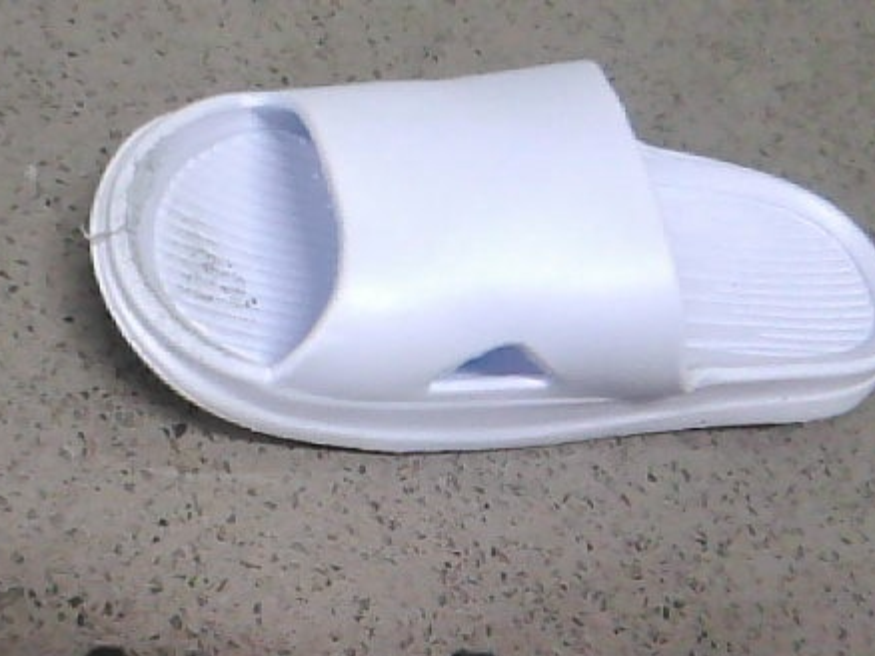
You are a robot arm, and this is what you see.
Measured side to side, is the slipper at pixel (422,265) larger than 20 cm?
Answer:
nope
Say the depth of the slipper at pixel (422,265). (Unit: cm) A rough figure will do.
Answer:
approximately 21 cm
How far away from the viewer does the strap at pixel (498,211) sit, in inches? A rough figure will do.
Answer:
approximately 9 in
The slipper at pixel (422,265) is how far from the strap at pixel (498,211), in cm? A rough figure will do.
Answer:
approximately 2 cm
